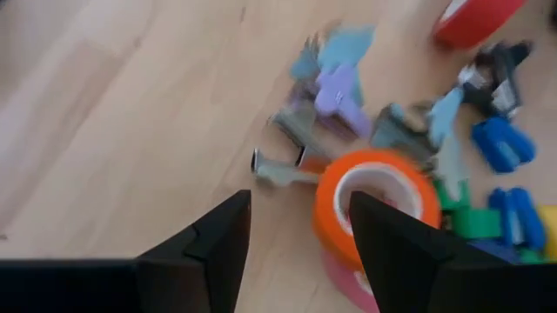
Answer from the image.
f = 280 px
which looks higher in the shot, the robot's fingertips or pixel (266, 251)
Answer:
The robot's fingertips are higher in the shot.
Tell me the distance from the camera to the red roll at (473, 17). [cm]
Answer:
The camera is 18 centimetres from the red roll at (473, 17).
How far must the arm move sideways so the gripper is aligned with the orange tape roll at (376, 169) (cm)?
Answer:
Something like 4 centimetres to the right.
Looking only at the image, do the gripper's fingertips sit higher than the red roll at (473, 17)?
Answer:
No.
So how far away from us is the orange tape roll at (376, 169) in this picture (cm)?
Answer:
Roughly 15 centimetres from the viewpoint.
